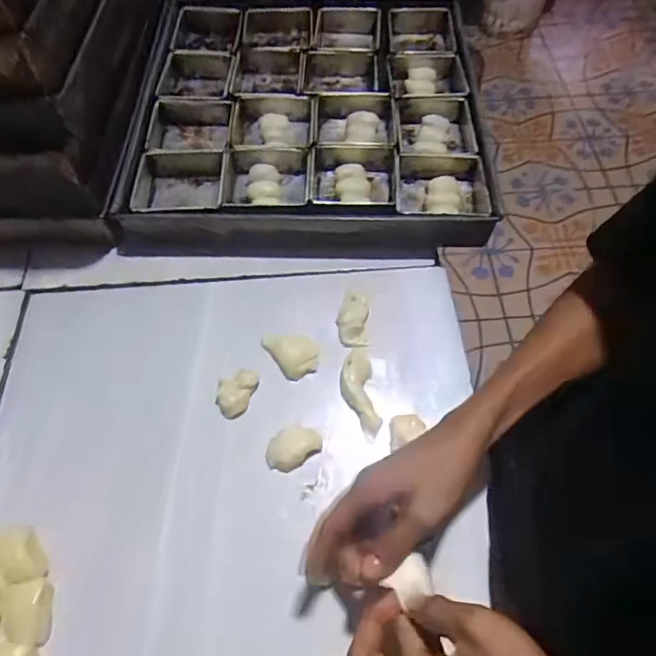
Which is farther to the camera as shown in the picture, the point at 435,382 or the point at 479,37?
the point at 479,37

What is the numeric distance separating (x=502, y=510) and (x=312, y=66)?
2.156 ft

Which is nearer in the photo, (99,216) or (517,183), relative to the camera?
(99,216)

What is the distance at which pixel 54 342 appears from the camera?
1.911 ft

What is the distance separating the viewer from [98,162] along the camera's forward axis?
0.56m

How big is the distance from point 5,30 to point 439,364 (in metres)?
0.55

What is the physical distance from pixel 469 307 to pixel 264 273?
1151mm

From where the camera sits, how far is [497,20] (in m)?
2.19

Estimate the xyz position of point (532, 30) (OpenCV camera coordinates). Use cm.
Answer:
(98.3, -143.4, 230.7)

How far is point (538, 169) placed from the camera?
1903mm

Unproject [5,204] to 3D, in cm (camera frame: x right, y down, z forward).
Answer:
(-35.5, -13.6, 53.9)

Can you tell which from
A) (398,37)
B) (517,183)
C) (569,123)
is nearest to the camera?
(398,37)

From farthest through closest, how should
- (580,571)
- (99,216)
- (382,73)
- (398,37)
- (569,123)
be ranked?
(569,123)
(398,37)
(382,73)
(99,216)
(580,571)

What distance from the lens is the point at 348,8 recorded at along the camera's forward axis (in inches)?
30.10

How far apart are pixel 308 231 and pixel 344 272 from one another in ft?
0.23

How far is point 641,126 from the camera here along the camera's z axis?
211.8cm

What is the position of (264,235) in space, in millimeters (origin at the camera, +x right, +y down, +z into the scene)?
(-76, -110, 586)

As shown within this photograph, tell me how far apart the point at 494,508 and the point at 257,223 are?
378mm

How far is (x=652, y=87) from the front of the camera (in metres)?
2.26

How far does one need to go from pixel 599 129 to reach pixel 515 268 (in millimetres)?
903

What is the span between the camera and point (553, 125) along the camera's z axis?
205.5cm

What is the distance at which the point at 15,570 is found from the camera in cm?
44.6

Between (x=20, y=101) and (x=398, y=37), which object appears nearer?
(x=20, y=101)
